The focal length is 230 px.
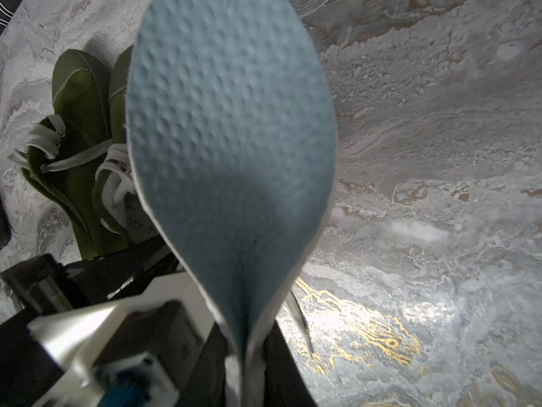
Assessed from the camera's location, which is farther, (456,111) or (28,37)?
(28,37)

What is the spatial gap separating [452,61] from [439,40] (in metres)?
0.016

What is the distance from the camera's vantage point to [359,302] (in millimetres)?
194

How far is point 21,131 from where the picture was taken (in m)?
0.335

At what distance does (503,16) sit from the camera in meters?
0.154

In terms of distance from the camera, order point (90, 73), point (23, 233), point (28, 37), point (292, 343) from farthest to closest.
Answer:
point (23, 233) > point (28, 37) > point (90, 73) > point (292, 343)

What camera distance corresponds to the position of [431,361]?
18.2cm

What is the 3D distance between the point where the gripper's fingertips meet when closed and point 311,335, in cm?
13.6

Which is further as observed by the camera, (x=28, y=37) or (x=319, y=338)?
(x=28, y=37)

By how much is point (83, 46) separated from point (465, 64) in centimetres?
39.7

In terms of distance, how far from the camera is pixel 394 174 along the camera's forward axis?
17.8 centimetres

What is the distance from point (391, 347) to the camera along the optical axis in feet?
0.623

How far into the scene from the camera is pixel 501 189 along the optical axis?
16.1cm

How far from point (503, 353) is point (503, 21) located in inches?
7.73

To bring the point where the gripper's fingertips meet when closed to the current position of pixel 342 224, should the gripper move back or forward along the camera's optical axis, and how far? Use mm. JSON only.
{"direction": "forward", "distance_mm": 97}

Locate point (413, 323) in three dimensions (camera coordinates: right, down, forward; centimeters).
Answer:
(10.4, 8.3, 18.3)

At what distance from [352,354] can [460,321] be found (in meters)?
0.079

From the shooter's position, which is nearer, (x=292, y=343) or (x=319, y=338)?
(x=292, y=343)

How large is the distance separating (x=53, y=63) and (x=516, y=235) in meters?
0.524

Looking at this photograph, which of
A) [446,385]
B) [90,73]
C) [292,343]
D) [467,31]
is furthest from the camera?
[90,73]

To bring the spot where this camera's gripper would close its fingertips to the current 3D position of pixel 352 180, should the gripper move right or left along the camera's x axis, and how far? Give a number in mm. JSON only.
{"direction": "right", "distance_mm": 73}

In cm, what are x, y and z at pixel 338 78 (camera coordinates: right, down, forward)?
(5.2, -9.2, 18.4)

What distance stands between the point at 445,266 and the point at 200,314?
0.169 metres

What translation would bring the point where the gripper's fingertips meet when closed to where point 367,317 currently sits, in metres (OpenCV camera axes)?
(0.086, 0.036, 0.097)

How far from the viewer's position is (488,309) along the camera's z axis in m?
0.169

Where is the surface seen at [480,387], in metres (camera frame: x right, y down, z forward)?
(0.142, 0.117, 0.175)

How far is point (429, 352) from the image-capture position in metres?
0.182
